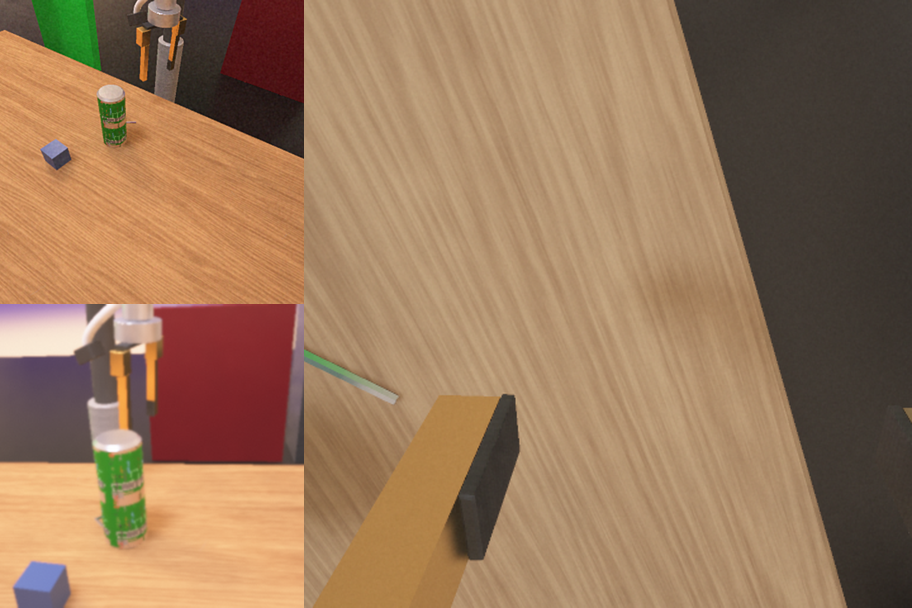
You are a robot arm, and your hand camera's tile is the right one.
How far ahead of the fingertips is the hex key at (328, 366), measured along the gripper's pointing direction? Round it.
The hex key at (328, 366): 7cm.
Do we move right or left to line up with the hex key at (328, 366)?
From what I can see, left.
